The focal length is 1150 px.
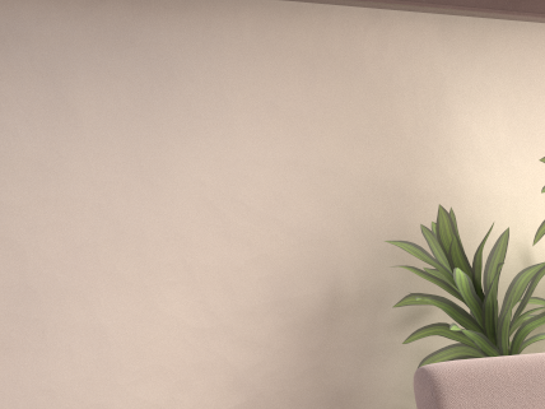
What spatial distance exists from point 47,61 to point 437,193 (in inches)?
49.4

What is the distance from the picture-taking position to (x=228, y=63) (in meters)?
3.64

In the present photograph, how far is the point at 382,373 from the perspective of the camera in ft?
12.2

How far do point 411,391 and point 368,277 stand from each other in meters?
0.40

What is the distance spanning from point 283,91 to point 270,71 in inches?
2.5

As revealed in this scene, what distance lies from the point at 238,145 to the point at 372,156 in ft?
1.47

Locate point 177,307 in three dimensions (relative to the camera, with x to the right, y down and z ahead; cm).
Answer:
(-28, 30, 348)

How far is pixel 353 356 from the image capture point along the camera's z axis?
3681 mm

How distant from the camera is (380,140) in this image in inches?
150

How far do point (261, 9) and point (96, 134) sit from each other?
647mm

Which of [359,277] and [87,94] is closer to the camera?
[87,94]

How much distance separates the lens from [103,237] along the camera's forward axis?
11.2 ft

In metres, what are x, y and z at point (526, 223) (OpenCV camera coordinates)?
(0.87, 0.05, 4.01)

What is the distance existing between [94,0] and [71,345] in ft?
3.10

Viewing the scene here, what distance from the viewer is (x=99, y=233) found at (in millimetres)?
3420

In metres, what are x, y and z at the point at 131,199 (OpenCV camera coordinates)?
(-0.39, 0.00, 3.47)

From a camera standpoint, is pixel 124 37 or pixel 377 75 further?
pixel 377 75

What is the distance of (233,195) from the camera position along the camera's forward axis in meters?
3.59

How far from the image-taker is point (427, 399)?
276 centimetres

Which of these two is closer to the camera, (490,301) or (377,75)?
(490,301)

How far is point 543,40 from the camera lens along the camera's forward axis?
4119 millimetres
